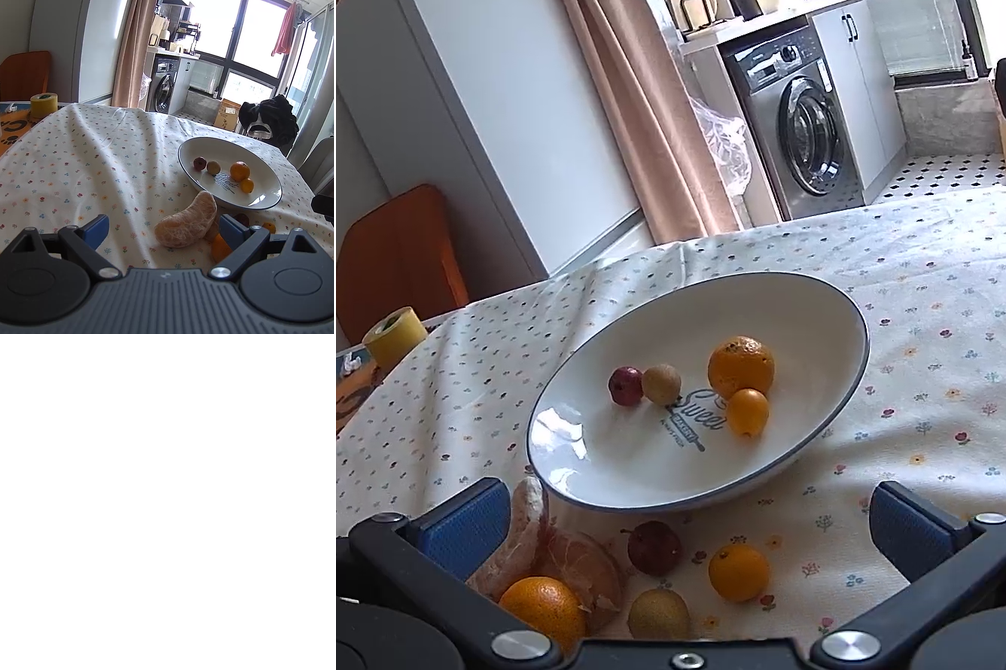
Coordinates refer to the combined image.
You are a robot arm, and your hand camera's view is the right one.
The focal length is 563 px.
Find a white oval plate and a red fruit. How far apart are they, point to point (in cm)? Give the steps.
White oval plate: at (827, 332), depth ≈ 32.8 cm
Red fruit: at (654, 545), depth ≈ 25.6 cm
Gap in the image plane ≈ 14.3 cm
Depth gap = 32.8 - 25.6 = 7.2 cm
Distance = √(gap in the image plane² + depth gap²) = √(14.3² + 7.2²) = 16.0 cm
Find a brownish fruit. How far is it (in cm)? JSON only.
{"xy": [656, 610], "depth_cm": 21.6}
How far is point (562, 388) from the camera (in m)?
0.374
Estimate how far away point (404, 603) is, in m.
0.066
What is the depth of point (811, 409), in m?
0.299
